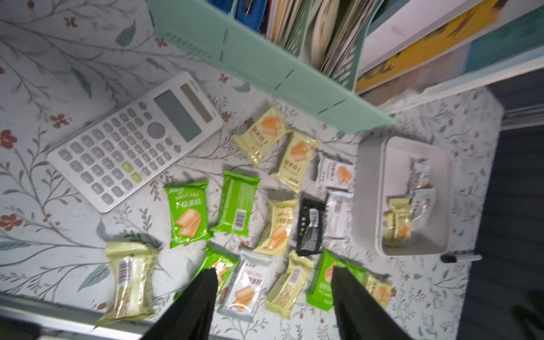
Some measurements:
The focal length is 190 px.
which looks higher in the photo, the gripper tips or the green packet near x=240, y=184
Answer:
the green packet near x=240, y=184
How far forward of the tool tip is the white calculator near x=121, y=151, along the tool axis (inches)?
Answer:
5.4 in
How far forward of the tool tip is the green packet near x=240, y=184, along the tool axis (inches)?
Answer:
6.5 in
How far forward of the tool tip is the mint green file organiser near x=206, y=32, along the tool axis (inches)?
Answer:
7.4 in
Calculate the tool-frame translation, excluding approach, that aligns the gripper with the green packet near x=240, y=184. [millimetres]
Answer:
42 mm to the left, 49 mm down
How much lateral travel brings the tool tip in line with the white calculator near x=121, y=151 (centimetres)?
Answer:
16.8 cm to the left
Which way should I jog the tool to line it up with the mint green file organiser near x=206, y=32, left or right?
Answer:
left
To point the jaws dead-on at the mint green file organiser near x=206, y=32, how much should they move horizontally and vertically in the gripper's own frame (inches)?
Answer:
2.8 in to the left, 4.7 in up
